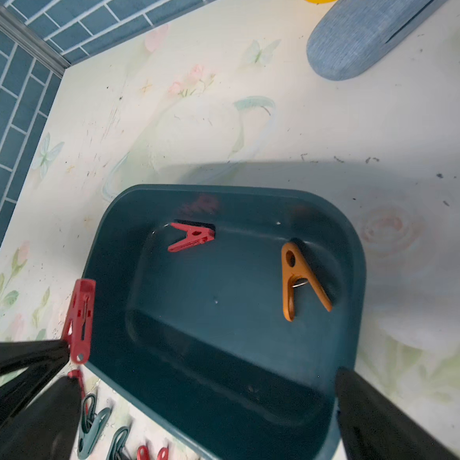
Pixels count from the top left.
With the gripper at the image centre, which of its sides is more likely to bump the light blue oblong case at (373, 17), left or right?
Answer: right
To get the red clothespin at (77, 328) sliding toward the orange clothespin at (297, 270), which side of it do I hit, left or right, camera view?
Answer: left
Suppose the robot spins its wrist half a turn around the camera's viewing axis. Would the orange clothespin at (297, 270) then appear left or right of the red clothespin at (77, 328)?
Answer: left
